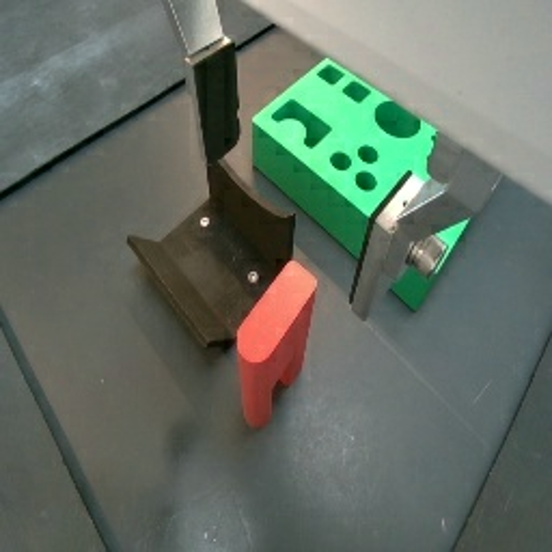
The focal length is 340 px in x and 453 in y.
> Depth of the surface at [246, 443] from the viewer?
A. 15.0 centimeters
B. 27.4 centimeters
B
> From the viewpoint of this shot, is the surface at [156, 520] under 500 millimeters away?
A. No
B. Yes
B
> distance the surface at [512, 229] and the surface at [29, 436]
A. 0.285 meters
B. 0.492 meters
B
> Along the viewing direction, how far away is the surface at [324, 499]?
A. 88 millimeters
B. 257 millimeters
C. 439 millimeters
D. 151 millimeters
B
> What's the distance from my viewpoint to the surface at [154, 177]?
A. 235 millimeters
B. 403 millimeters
B
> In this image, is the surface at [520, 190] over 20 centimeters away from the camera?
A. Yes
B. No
A
